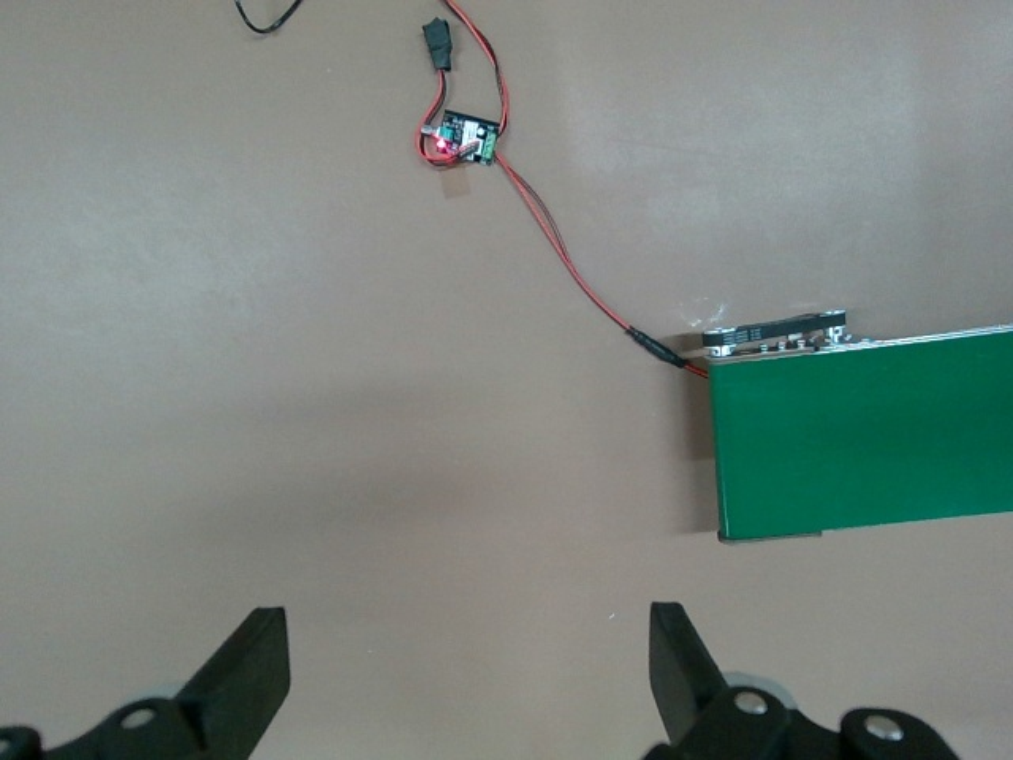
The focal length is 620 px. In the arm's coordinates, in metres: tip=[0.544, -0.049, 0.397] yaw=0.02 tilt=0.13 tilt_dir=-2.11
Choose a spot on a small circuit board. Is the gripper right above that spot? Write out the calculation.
Small circuit board: pixel (462, 133)
Spot straight below the gripper: (531, 365)
Gap right in the image ~ -0.056 m
Gap up in the image ~ 0.200 m
Image right, in the arm's axes = (cos(yaw), sin(yaw)) = (cos(0.02), sin(0.02)) = (1.000, 0.020)
Image up, in the arm's axes = (-sin(yaw), cos(yaw)) = (-0.020, 1.000)
Move = gap right * image right + gap up * image up = -0.056 * (1.000, 0.020) + 0.200 * (-0.020, 1.000) = (-0.060, 0.199) m
Goal = tip + move = (0.544, -0.049) + (-0.060, 0.199) = (0.484, 0.150) m
Length of the move = sqrt((-0.060)**2 + 0.199**2) = 0.208 m
Lined up (within 0.02 m)? 0.208 >= 0.02, so no
